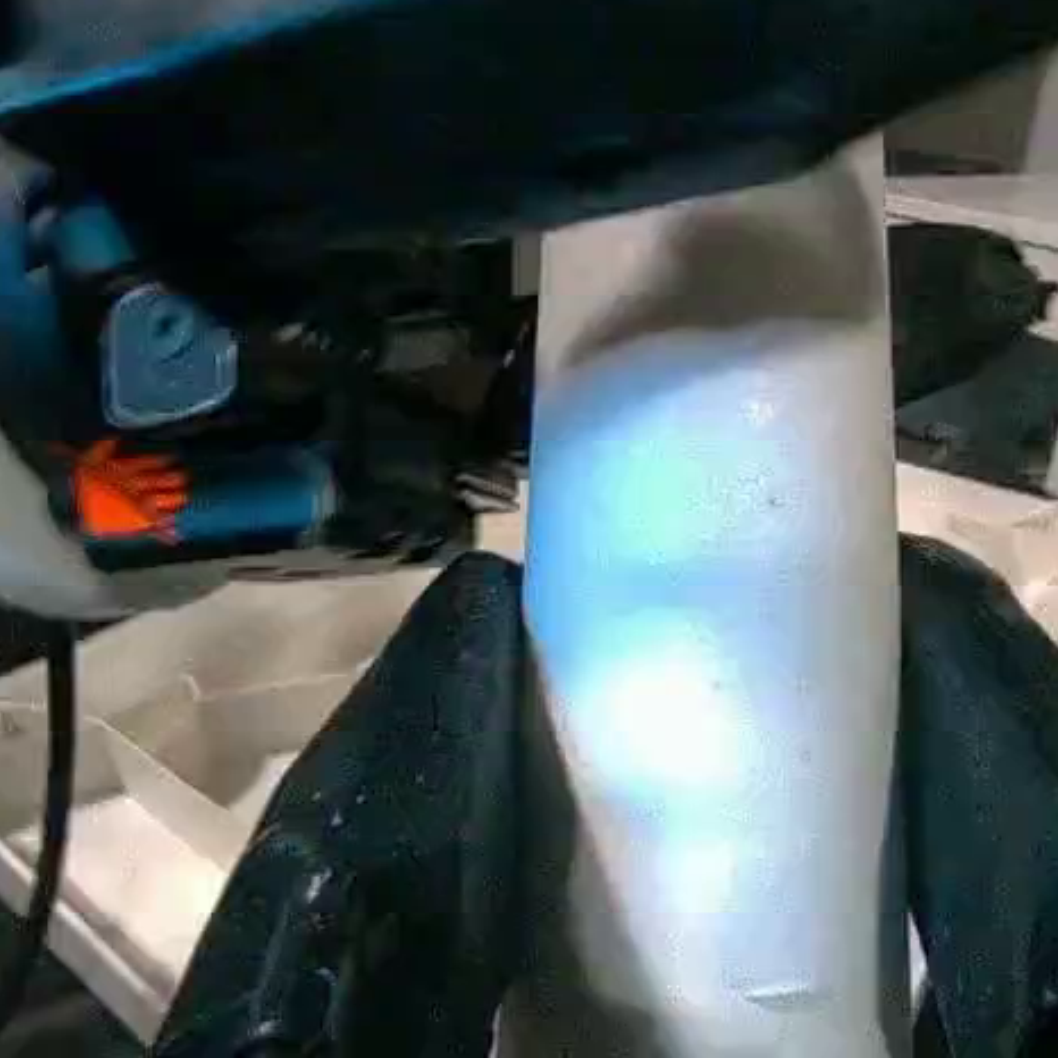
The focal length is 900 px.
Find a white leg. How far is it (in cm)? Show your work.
Position in the image: (711, 523)
Edge pixels: (527, 601), (895, 601)
Size in the image = 895 - 527 = 368 px
Physical size ≈ 3.7 cm
Depth = focal length × physical size / size in the image = 900 × 3.7 / 368 = 9.0 cm
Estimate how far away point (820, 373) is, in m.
0.088
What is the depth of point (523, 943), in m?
0.085
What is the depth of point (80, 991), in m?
0.268
